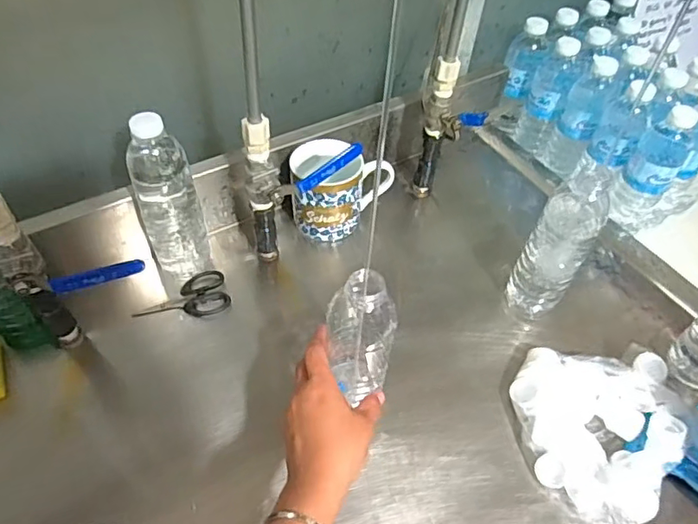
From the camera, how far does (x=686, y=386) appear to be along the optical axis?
24.04 inches

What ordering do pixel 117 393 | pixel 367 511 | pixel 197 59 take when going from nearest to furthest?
pixel 367 511, pixel 117 393, pixel 197 59

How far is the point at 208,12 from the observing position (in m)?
0.618

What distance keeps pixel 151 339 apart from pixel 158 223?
135 millimetres

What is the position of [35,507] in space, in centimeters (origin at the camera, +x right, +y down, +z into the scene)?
(-29.5, 23.0, 50.4)

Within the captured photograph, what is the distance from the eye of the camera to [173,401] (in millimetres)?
588

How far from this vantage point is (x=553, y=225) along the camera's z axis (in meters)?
0.564

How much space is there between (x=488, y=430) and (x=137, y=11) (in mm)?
595

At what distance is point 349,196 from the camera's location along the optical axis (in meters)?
0.672

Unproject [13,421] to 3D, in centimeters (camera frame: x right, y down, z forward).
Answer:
(-34.7, 16.5, 55.5)

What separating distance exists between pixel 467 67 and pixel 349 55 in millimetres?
188

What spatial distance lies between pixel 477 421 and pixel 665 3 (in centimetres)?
81.4

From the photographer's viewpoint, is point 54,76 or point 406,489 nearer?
point 406,489

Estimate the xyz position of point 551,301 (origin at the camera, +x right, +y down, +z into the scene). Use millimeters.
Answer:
(249, 49, 676)

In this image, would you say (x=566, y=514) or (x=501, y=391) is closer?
(x=566, y=514)

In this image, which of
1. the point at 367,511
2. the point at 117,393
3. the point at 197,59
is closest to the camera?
the point at 367,511

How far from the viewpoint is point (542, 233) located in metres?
0.585

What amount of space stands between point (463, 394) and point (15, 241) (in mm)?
469

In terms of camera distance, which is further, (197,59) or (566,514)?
(197,59)

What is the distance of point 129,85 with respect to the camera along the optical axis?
0.646m

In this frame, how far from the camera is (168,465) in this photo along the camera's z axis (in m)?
0.534

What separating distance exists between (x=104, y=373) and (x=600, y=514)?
0.533 meters

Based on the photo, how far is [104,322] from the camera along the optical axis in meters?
0.635
